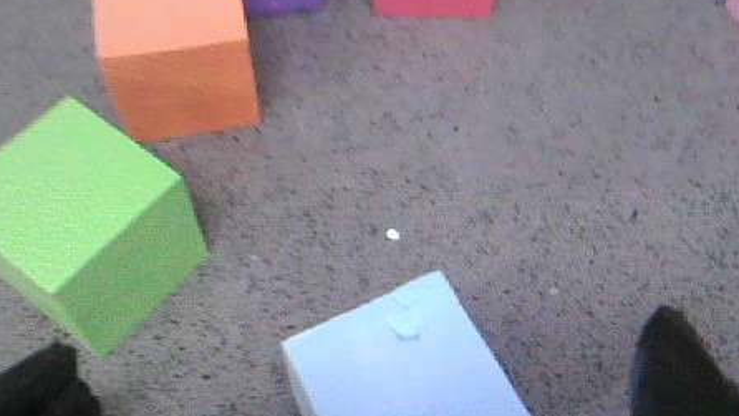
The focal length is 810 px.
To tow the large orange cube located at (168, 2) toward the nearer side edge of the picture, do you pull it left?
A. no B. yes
B
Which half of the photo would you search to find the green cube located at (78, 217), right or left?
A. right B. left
B
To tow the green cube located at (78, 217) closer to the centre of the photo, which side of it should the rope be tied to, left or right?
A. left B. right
B
